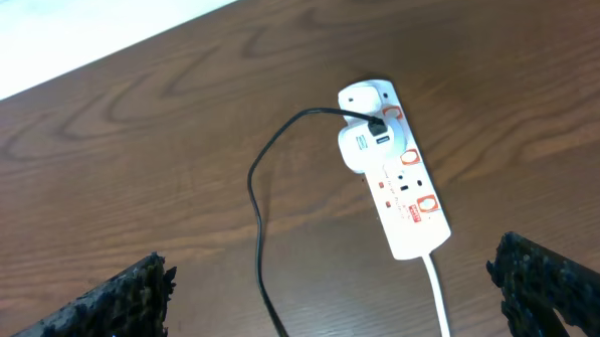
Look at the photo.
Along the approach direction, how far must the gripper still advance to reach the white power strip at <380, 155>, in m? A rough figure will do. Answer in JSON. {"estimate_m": 0.23}
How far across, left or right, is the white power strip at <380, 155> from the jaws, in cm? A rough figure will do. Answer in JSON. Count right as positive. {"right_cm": 6}
